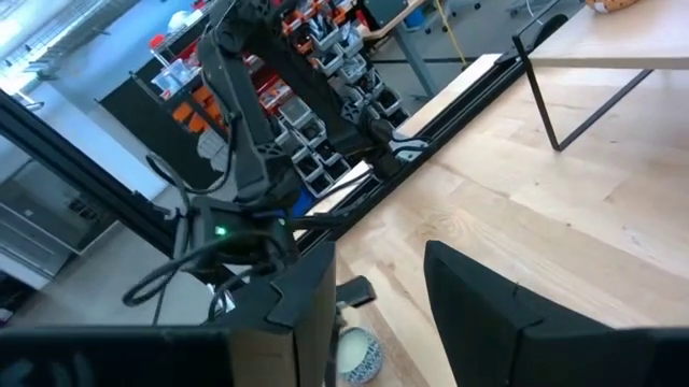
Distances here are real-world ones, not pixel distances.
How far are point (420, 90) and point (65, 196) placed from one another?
17.628 ft

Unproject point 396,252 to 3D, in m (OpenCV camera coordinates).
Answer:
(0.078, 0.085, 0.532)

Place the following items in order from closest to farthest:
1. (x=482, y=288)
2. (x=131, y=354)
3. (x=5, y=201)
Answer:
(x=131, y=354), (x=482, y=288), (x=5, y=201)

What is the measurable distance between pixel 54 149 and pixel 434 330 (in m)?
0.54

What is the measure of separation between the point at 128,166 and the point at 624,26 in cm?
535.4

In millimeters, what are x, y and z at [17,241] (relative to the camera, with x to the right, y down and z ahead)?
(-4661, 641, 4896)

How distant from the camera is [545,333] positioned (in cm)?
5.4

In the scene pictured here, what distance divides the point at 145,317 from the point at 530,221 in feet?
10.87

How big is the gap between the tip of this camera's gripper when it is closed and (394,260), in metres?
0.42

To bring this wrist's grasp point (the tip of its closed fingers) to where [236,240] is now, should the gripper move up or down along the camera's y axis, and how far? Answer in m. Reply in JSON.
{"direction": "down", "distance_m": 0.026}

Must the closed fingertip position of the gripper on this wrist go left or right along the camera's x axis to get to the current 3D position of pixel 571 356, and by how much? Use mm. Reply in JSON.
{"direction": "right", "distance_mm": 19}

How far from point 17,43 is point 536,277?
522.7 centimetres

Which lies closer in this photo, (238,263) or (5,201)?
(238,263)

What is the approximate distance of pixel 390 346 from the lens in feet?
1.38

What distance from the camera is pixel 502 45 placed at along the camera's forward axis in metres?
2.73

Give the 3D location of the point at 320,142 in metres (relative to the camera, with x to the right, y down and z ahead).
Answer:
(-0.166, -0.352, 2.276)

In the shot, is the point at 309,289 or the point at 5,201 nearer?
the point at 309,289

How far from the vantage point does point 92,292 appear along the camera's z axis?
4279 mm

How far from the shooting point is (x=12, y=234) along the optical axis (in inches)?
191.70

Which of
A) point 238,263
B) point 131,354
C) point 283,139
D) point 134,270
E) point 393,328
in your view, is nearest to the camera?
point 131,354

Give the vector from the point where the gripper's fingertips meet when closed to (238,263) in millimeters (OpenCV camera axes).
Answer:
(-122, 52, 252)

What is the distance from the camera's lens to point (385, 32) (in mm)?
2101

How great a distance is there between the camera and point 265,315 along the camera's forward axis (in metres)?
0.06

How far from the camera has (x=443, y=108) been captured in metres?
0.74

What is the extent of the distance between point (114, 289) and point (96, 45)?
280.8 cm

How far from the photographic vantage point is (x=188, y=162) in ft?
14.58
